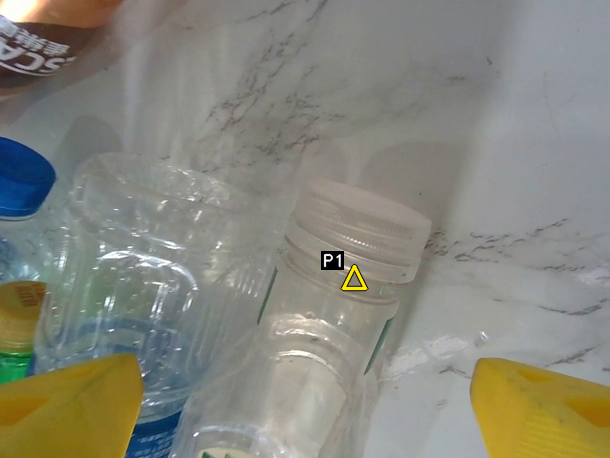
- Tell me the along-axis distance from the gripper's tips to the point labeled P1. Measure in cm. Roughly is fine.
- ~5 cm
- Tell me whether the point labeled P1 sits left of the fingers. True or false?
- False
